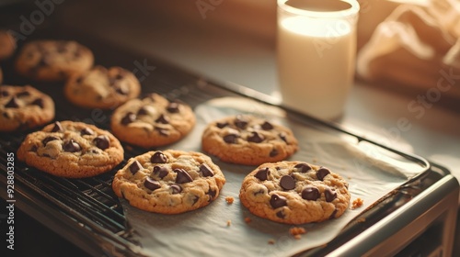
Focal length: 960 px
The chocolate chip cookie located at <169, 181>, length end to end?
(a) 3.1 inches
(b) 11.1 inches
(c) 1.6 inches
(d) 5.9 inches
-> a
Find the depth of the chocolate chip cookie located at <169, 181>.
(a) 26.7 inches
(b) 7.0 inches
(c) 17.0 inches
(d) 10.9 inches
-> a
